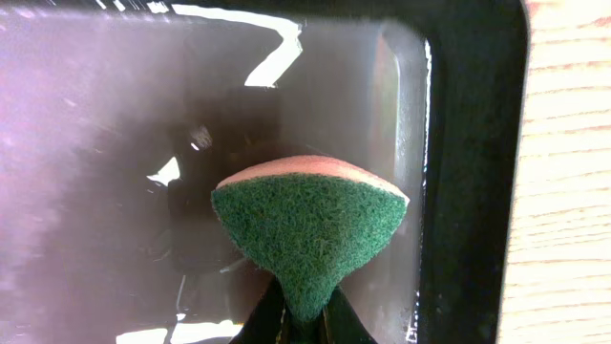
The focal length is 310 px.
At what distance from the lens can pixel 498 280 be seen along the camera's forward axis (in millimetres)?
102

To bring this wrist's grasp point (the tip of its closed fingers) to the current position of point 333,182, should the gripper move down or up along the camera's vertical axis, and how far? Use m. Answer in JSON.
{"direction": "up", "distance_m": 0.032}

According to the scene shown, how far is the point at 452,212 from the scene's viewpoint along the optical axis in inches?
4.69

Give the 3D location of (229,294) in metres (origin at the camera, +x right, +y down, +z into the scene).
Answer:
(-0.030, 0.050, 0.125)

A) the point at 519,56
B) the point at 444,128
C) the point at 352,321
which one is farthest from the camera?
the point at 444,128

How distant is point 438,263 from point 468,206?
0.100 feet

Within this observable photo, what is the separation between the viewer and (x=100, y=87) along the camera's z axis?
0.339 feet

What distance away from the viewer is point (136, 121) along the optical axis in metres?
0.107

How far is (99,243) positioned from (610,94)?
0.771 feet

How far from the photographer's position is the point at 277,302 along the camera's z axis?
2.77 inches

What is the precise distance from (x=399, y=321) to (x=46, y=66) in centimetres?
17.1

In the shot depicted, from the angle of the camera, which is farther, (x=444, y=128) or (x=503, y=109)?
(x=444, y=128)

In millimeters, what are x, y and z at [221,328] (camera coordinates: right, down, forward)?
(-33, 65, 127)

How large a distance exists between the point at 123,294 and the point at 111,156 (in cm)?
5.3

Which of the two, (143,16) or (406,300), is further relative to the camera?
(406,300)

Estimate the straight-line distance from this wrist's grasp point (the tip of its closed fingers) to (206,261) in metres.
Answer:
0.045

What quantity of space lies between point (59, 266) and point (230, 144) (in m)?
0.075

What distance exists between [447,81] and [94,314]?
0.159m

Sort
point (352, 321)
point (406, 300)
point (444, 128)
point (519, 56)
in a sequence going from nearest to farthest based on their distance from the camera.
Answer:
point (352, 321) → point (519, 56) → point (444, 128) → point (406, 300)

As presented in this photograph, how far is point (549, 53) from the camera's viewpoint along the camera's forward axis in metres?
0.139

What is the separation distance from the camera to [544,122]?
14.5cm

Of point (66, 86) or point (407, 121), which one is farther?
point (407, 121)

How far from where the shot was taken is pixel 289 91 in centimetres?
11.6

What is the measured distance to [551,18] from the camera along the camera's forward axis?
136 mm

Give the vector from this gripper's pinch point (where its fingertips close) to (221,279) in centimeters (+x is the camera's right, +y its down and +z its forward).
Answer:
(-3.2, 0.8, 2.8)

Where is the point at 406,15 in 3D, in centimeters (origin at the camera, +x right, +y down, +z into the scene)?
(3.8, -5.7, 11.4)

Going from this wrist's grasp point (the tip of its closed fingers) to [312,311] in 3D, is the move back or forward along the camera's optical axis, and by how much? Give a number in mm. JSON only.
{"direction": "back", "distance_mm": 17}
